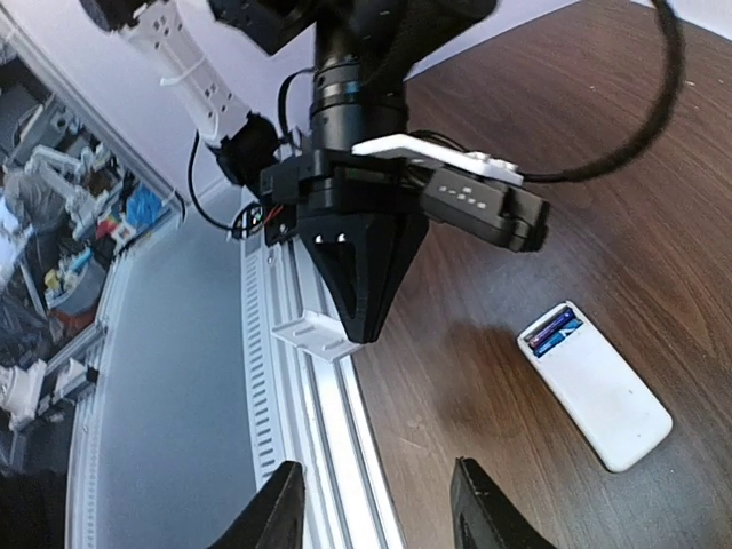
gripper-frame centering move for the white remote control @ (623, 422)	right by 0.16 m, then down by 0.09 m
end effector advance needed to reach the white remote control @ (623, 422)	0.09 m
